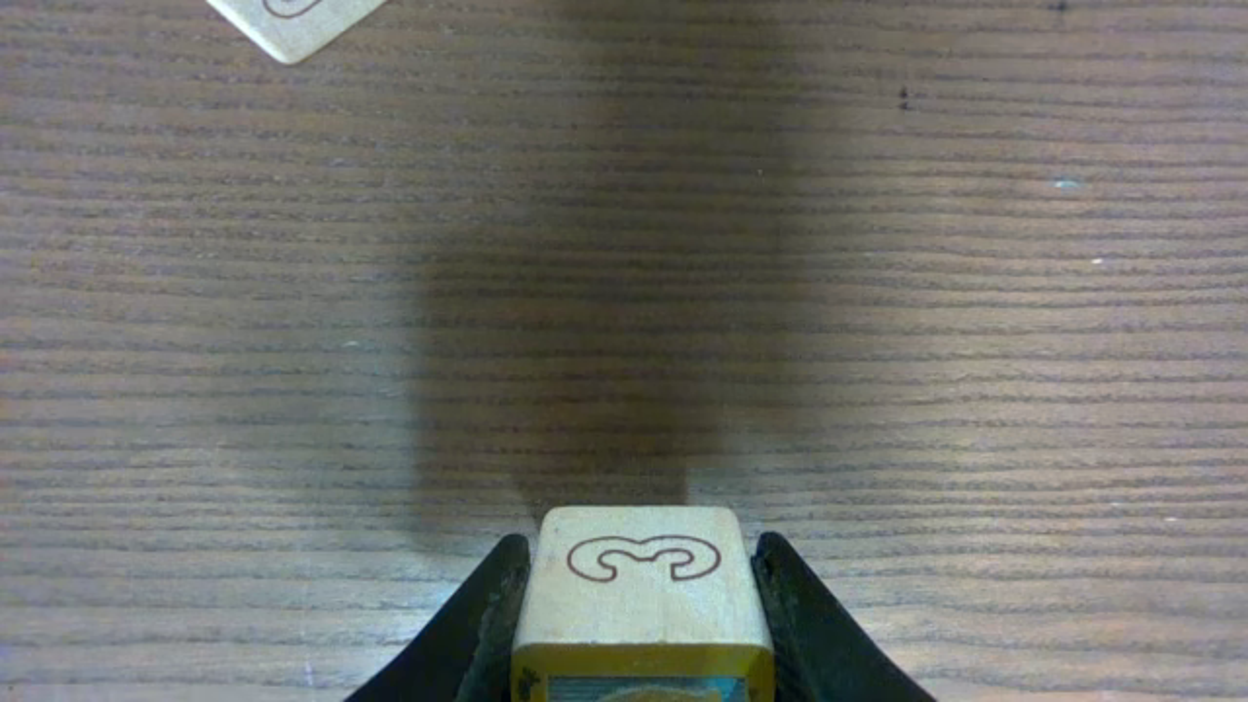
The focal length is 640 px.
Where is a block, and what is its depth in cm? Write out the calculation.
Location: (644, 621)
Edges: (523, 604), (761, 604)
Size in pixels = 761 − 523 = 238 px
Real size ≈ 3.0 cm
Depth = focal length × real size ÷ size in pixels = 640 × 3.0 ÷ 238 = 8.1 cm
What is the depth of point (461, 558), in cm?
12.2
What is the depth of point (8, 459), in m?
0.11
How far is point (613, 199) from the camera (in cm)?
12.1
